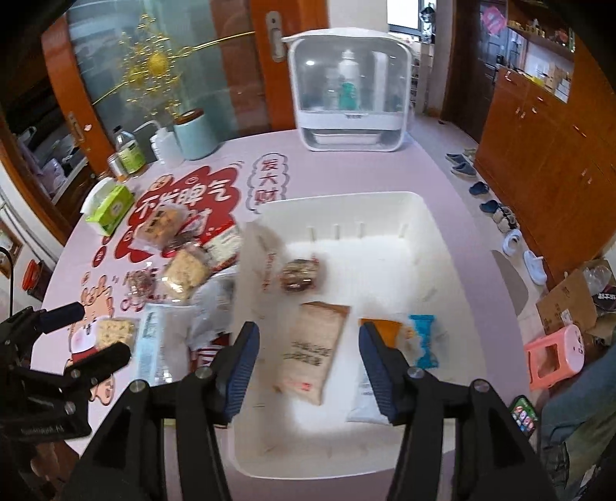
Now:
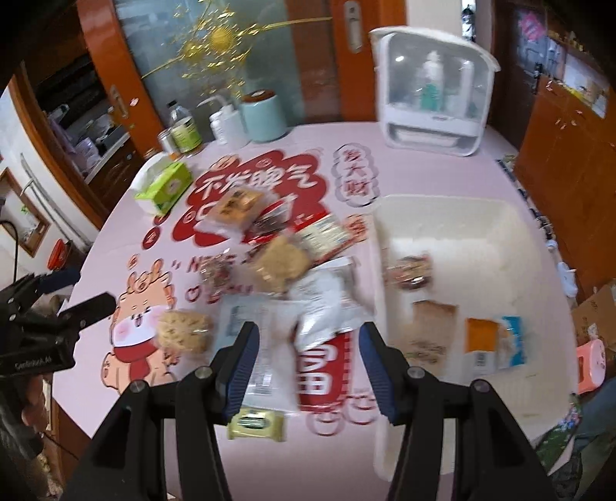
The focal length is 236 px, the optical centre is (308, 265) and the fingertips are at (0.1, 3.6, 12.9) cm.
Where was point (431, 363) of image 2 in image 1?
[313, 365]
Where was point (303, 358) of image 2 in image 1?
[200, 357]
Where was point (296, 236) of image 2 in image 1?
[200, 248]
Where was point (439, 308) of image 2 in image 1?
[326, 309]
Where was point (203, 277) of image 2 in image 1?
[132, 289]
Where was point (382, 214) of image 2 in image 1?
[266, 221]
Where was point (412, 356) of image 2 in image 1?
[292, 357]
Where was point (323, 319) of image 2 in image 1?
[207, 321]
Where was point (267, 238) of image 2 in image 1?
[176, 252]
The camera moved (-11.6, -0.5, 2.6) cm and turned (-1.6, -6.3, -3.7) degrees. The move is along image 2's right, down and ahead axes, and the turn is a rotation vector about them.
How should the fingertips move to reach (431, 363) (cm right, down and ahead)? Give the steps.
Same point in image 1: (313, 365)
Lens distortion: too large to triangulate
Depth ~ 23.1 cm
Right of the camera ~ 14.3 cm
Down from the camera ~ 11.5 cm
Offset = (right, down, depth) - fingertips = (14.3, 11.5, 23.1) - (0.1, 3.6, 12.9) = (14.2, 7.9, 10.2) cm
Between the fingers? no
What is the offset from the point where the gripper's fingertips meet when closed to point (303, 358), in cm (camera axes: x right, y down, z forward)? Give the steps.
Same point in image 1: (200, 357)
Lens distortion: too large to triangulate
Depth ~ 27.4 cm
Right of the camera ~ -0.7 cm
Down from the camera ~ 11.4 cm
Offset = (right, down, depth) - fingertips = (-0.7, 11.4, 27.4) - (0.1, 3.6, 12.9) = (-0.8, 7.8, 14.5) cm
Between the fingers? no
